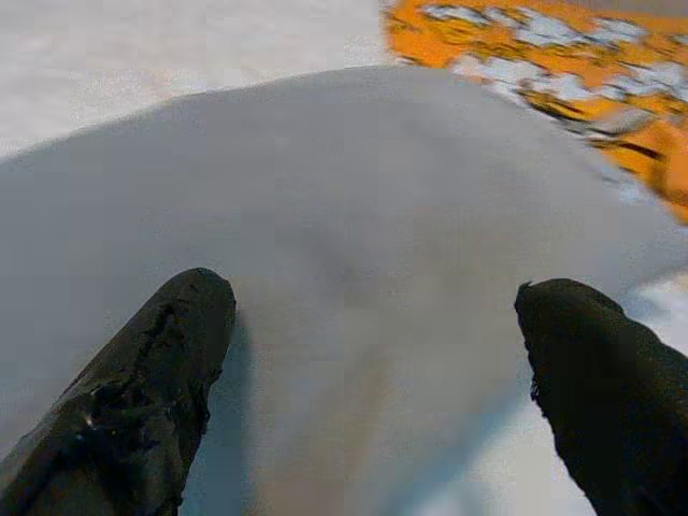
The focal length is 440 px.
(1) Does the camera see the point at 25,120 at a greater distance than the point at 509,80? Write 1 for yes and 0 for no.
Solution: 0
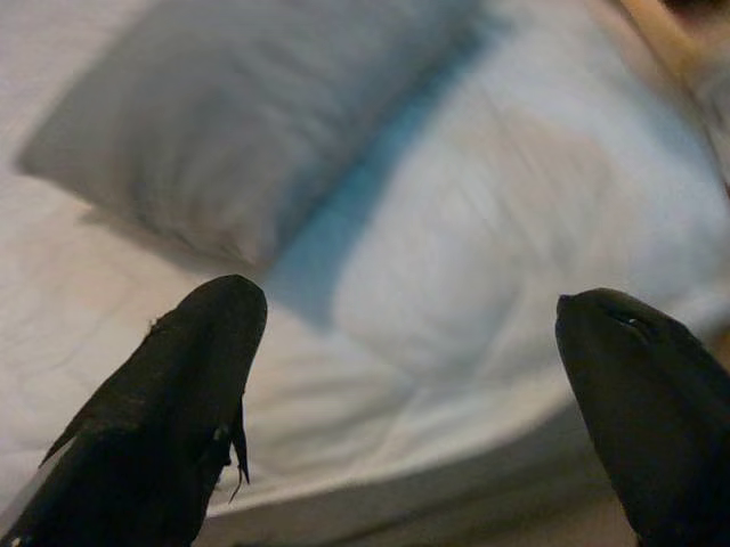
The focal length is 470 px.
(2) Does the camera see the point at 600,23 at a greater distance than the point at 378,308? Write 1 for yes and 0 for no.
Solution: 1
